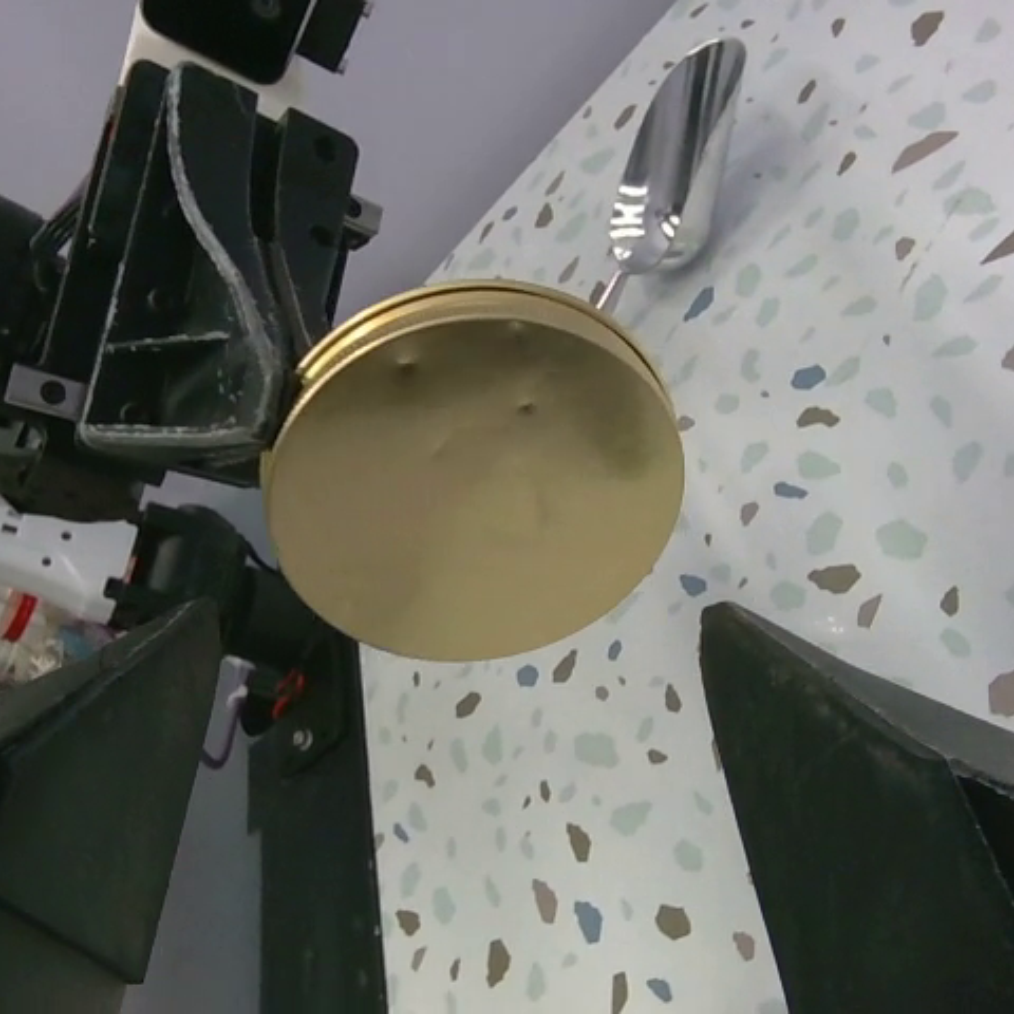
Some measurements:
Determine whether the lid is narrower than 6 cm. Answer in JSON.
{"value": false}
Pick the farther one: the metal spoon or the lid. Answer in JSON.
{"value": "metal spoon"}
